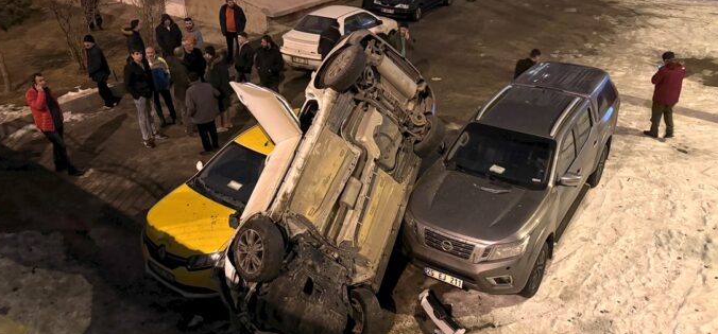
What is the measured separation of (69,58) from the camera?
1419 centimetres

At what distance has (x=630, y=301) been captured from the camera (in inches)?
241

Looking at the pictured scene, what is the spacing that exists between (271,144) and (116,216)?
291cm

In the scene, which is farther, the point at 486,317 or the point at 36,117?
the point at 36,117

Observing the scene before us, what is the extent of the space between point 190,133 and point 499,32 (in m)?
10.3

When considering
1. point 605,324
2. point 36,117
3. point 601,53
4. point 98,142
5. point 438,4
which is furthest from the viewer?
point 438,4

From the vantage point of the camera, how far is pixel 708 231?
23.4 feet

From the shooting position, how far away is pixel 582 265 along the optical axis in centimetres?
669

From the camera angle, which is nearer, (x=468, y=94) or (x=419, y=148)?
(x=419, y=148)

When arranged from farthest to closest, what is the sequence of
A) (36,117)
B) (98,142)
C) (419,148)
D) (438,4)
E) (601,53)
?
(438,4) > (601,53) > (98,142) > (36,117) > (419,148)

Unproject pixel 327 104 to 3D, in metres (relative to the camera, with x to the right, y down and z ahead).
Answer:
(-0.35, -0.71, 5.82)

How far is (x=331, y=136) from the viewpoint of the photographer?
18.8ft

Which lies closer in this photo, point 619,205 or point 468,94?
point 619,205

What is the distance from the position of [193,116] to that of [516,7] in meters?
13.5

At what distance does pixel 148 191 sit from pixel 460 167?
5240 mm

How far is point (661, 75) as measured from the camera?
366 inches

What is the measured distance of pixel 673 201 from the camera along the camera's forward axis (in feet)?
25.6

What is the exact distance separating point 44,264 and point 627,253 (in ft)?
25.9

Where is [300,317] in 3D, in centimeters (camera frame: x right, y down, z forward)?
(-58, 149, 510)

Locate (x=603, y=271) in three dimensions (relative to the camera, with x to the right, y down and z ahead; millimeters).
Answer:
(3164, 1358, 6573)

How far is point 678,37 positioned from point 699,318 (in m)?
12.2

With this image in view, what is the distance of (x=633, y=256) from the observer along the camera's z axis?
6792mm

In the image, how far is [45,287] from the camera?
664 centimetres
